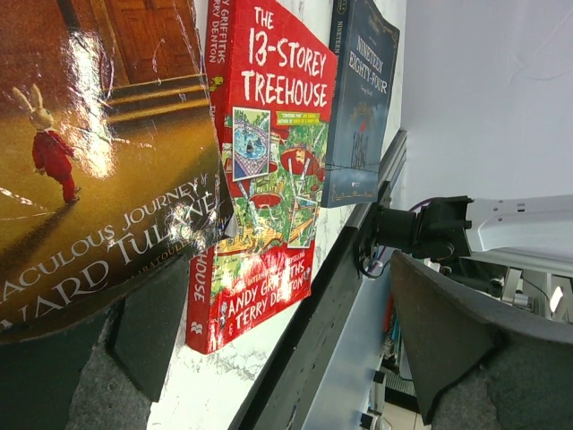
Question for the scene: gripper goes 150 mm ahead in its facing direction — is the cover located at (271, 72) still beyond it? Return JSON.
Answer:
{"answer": false}
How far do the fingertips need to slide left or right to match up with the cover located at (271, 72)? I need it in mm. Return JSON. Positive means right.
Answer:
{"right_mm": -10}
